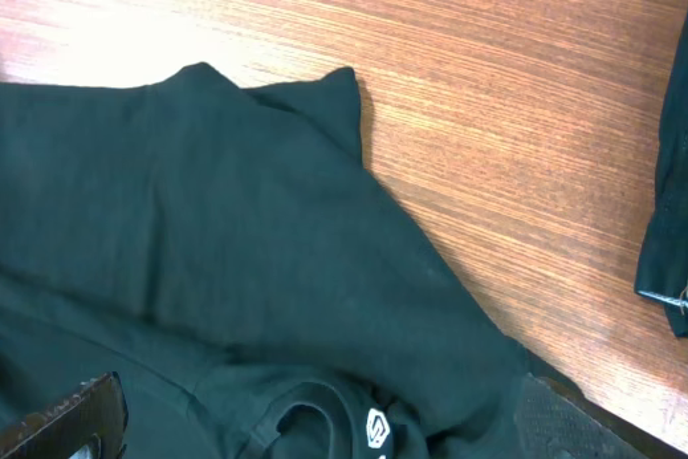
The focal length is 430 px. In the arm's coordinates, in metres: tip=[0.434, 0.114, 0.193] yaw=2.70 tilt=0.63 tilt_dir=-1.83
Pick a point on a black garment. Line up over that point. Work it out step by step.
Black garment: at (676, 187)
Going straight down, the gripper lands at: (369, 347)
Offset right in the image: about 0.190 m
Offset up in the image: about 0.097 m
Image right, in the arm's axes = (cos(yaw), sin(yaw)) = (cos(2.70), sin(2.70)) = (-0.904, 0.427)
Image up, in the arm's axes = (-sin(yaw), cos(yaw)) = (-0.427, -0.904)
Move = offset right * image right + offset up * image up = 0.190 * (-0.904, 0.427) + 0.097 * (-0.427, -0.904) = (-0.213, -0.007) m
Goal = tip + move = (0.434, 0.114) + (-0.213, -0.007) = (0.221, 0.107) m
Distance to move = sqrt((-0.213)^2 + (-0.007)^2) = 0.213 m
Already lined up (within 0.02 m)? 0.213 >= 0.02, so no
